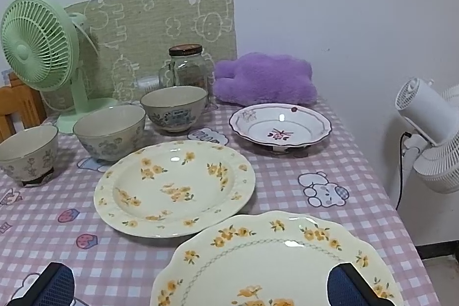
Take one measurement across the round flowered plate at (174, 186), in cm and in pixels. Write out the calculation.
Real size ~ 20.4 cm
Edges: (93, 197), (255, 180)
Size in the image = sqrt((255 - 93)**2 + (197 - 180)**2) = 163 px
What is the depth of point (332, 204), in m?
0.364
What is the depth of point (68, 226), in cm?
37.3
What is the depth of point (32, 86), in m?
0.573
